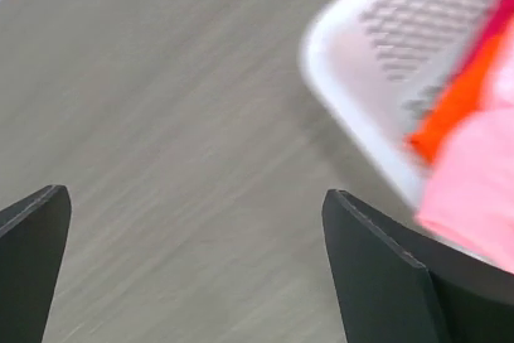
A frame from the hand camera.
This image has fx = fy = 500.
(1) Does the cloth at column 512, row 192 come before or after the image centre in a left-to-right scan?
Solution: After
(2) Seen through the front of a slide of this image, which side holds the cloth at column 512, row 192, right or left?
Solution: Right
